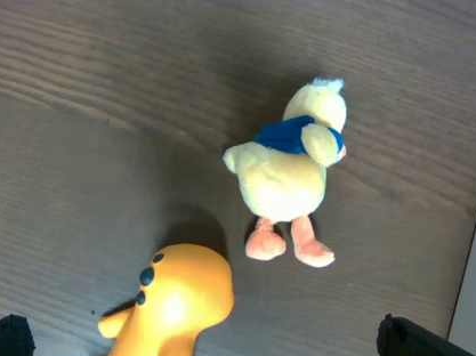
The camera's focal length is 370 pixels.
If the photo were rotated 180 degrees, would the orange toy be to the right or left of the fuzzy cloth duck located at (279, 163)?
Right

Moving leftward in the image from the fuzzy cloth duck, is the gripper heading toward or away from the orange toy?
Toward

Measuring distance in pixels from the image's bottom edge, which of the orange toy or the fuzzy cloth duck is closer?
The orange toy

If the items were numbered upward starting from the bottom of the picture, which of the orange toy or the fuzzy cloth duck gets the larger number?
The fuzzy cloth duck

